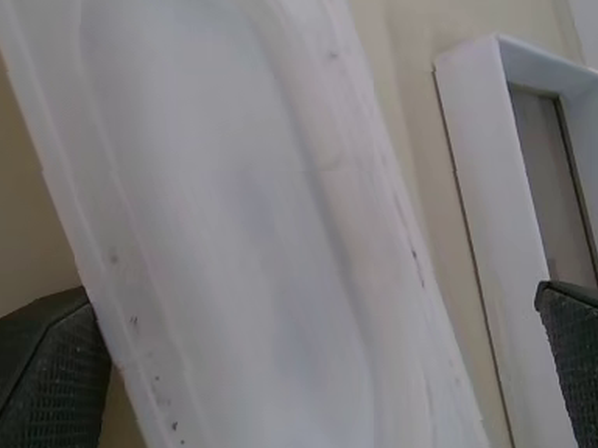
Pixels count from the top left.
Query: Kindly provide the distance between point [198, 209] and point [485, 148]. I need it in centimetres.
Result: It's about 10.8 centimetres.
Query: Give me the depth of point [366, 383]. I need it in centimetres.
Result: About 13.6 centimetres from the camera.
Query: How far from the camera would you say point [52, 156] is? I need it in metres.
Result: I'd say 0.090 metres.
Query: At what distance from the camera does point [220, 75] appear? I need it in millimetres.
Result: 129 millimetres from the camera.
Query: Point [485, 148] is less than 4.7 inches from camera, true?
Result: no
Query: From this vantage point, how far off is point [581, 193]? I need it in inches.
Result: Maybe 10.0 inches.
